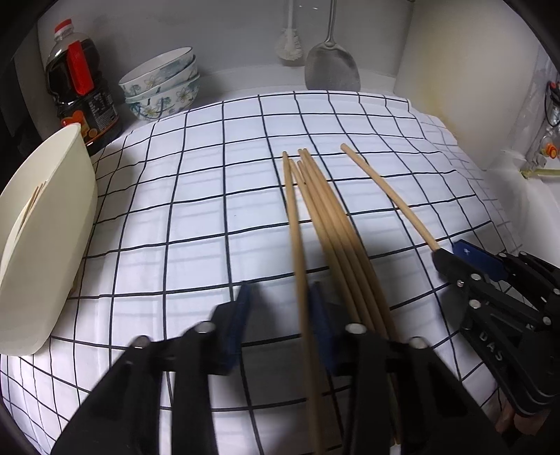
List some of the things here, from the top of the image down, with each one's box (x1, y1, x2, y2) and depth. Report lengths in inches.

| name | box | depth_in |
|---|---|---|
| metal spatula | [305, 0, 360, 91] | 9.2 |
| floral ceramic bowl | [125, 56, 198, 104] | 8.2 |
| floral ceramic bowl | [126, 75, 200, 120] | 8.6 |

